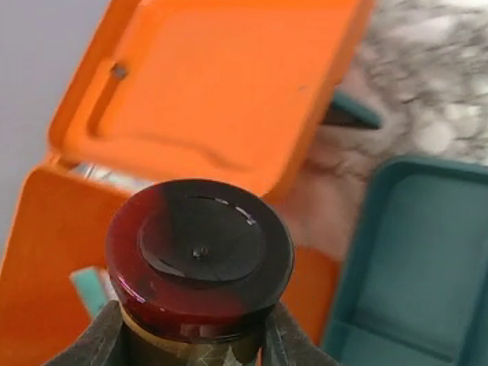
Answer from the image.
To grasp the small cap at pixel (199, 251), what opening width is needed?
4.3 cm.
